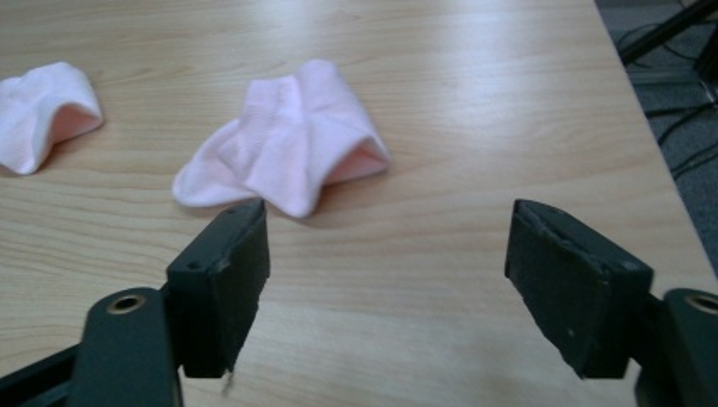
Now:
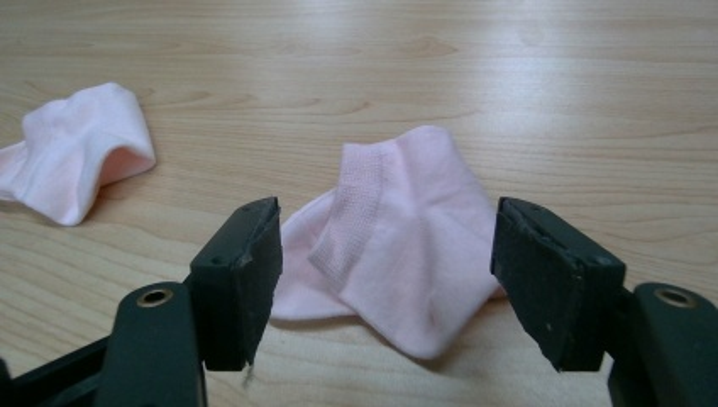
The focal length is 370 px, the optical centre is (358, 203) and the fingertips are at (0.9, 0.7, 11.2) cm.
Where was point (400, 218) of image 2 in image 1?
[291, 124]
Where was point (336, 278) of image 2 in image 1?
[240, 171]
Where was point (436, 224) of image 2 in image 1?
[317, 123]
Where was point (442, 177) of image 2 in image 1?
[324, 93]
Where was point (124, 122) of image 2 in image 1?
[74, 90]
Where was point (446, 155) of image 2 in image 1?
[329, 78]
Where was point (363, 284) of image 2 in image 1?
[262, 173]
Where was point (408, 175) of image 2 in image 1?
[300, 96]
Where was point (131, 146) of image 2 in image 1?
[79, 106]
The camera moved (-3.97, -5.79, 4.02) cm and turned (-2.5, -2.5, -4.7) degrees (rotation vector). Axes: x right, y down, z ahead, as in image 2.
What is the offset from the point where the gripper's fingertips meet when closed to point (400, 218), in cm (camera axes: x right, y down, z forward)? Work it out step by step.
Match in image 1: (291, 124)
Lens distortion: small
With the camera's turn undone = (291, 124) rotated by (2.5, 2.5, 4.7) degrees = (314, 103)
Shift in y = 103 − 218 = -115 px
Pixels from centre = 103 − 203 = -100 px
Depth = (focal length × move down − pixels from centre × move ahead) / shift = (370 × (-5.79) − (-100) × 4.02) / (-115) = (-2142.3 − (-402)) / (-115) = -1740.3 / (-115) = 15.1 cm
Right of the camera = (x − centre x) × depth / focal length = (400 − 358) × 15.1 / 370 = 1.7 cm
Down from the camera = (y − centre y) × depth / focal length = (218 − 203) × 15.1 / 370 = 0.6 cm
Offset = (right, down, depth) − fingertips = (1.7, 0.6, 15.1) − (0.9, 0.7, 11.2) = (0.8, -0.1, 3.9) cm
Would the fingertips close on that exact spot? no
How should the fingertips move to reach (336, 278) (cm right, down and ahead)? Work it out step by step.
Match in image 1: (240, 171)
Lens distortion: small
With the camera's turn undone = (240, 171) rotated by (2.5, 2.5, 4.7) degrees = (261, 146)
Shift in y = 146 − 278 = -132 px
Pixels from centre = 146 − 203 = -57 px
Depth = (focal length × move down − pixels from centre × move ahead) / shift = (370 × (-5.79) − (-57) × 4.02) / (-132) = (-2142.3 − (-229.14)) / (-132) = -1913.16 / (-132) = 14.5 cm
Right of the camera = (x − centre x) × depth / focal length = (336 − 358) × 14.5 / 370 = -0.9 cm
Down from the camera = (y − centre y) × depth / focal length = (278 − 203) × 14.5 / 370 = 2.9 cm
Offset = (right, down, depth) − fingertips = (-0.9, 2.9, 14.5) − (0.9, 0.7, 11.2) = (-1.8, 2.2, 3.3) cm
Would the fingertips close on that exact spot? no
